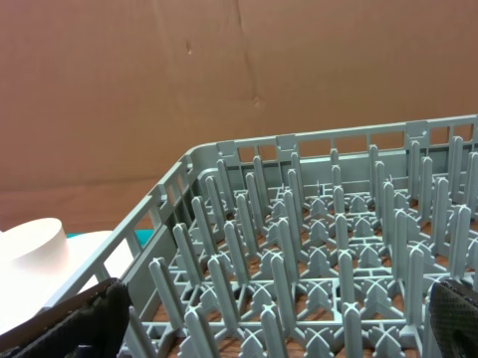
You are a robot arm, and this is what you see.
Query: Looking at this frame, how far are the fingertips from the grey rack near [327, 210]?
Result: Approximately 13.6 in
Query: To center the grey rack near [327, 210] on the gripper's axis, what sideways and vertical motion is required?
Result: 2.5 in to the right, 5.9 in down
